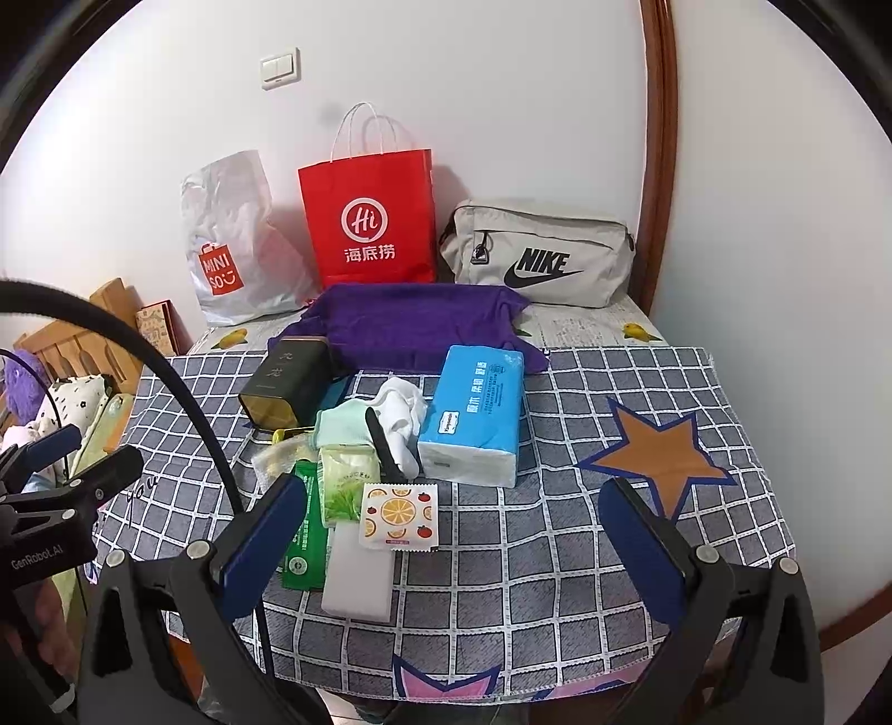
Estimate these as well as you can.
(1) If my eyes are on the grey pouch and I'm where the camera is, should I glance left or right to spot the pale green packet at <349, 483>?
(A) left (B) right
Solution: A
(2) If a radar at the camera scanned the scene, which of the grey pouch or the fruit-print sachet at <399, 516> would give the shorter echo delay?
(A) the fruit-print sachet (B) the grey pouch
Solution: A
(3) Suppose a radar at the camera lens pinged once. Would the echo off the white block at <360, 575> arrive before the echo off the grey pouch?
(A) no (B) yes
Solution: B
(4) To get the white bag at <234, 240> more centred, should the arm rotate the camera a bit left?
(A) yes (B) no
Solution: A
(5) If you convert top-origin pixel y to y-up coordinates using y' = height - y, which has the smaller y', the blue tissue pack or the white block at <360, 575>?
(A) the white block (B) the blue tissue pack
Solution: A
